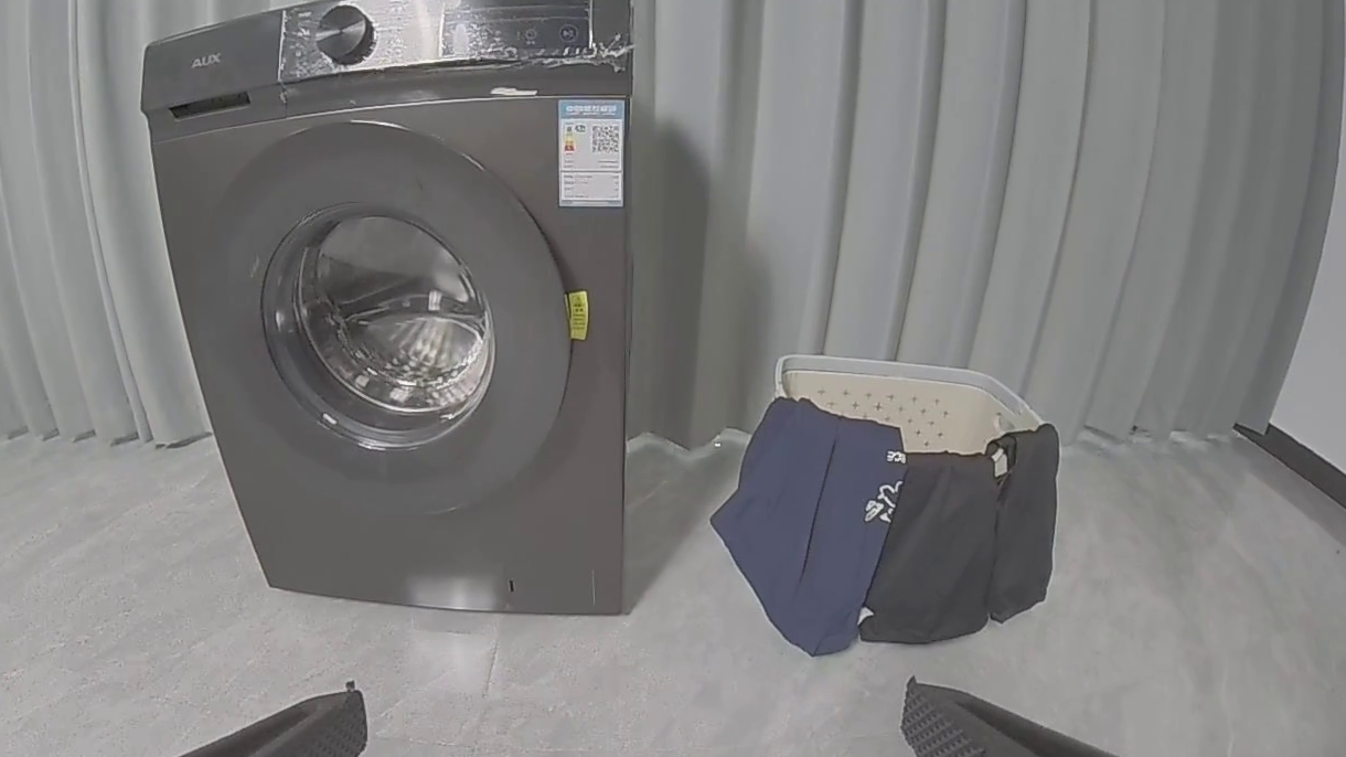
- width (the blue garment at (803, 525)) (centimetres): 21.4
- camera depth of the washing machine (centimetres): 54.6
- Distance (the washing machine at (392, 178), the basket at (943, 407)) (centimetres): 88.2
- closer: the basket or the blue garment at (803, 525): blue garment
